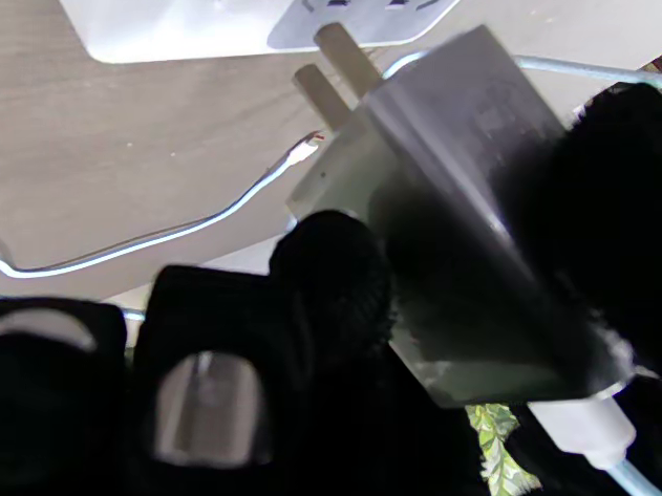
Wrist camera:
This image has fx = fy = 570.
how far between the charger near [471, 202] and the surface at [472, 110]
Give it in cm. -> 1.5 cm
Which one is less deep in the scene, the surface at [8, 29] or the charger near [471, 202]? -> the charger near [471, 202]
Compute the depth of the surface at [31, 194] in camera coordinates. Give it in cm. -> 21.5 cm
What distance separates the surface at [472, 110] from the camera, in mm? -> 92 mm
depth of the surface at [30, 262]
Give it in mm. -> 286 mm
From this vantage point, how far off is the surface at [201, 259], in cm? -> 51.1 cm
